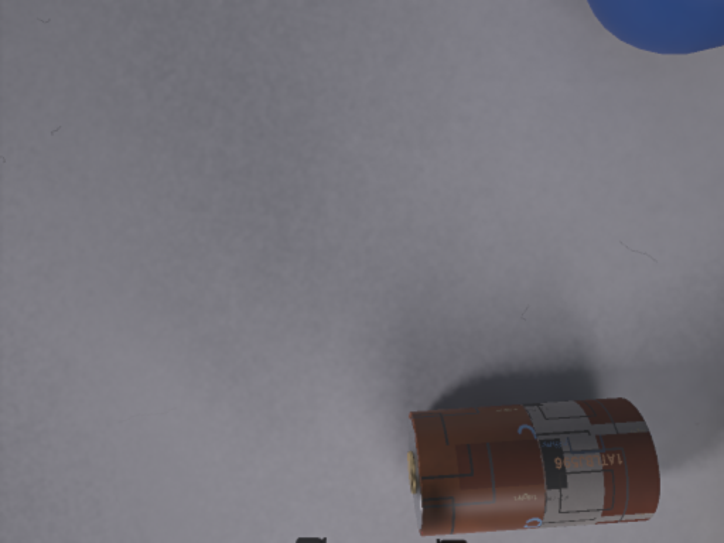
measured depth of the battery at pixel (532, 467): 5.9 inches
the spot at pixel (64, 168) camera distance: 7.1 inches
depth of the spot at pixel (629, 396): 7.2 inches
the battery at pixel (532, 467)–the spot at pixel (256, 4) distance: 6.1 inches
measured depth of the spot at pixel (208, 441): 7.1 inches
depth at the spot at pixel (463, 144): 7.2 inches
sensor-to-spot at pixel (552, 250) distance: 7.2 inches
distance camera to the spot at pixel (300, 378): 7.2 inches
